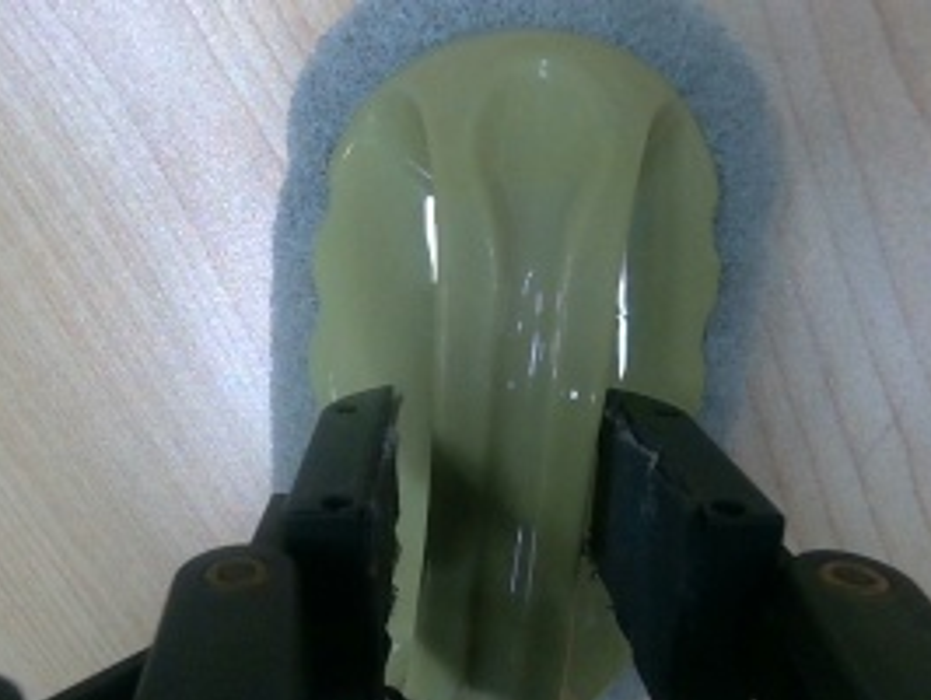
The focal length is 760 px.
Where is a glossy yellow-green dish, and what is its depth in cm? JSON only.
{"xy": [519, 257], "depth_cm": 9.0}
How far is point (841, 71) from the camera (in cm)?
12.9
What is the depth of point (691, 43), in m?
0.115
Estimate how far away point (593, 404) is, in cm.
9.3
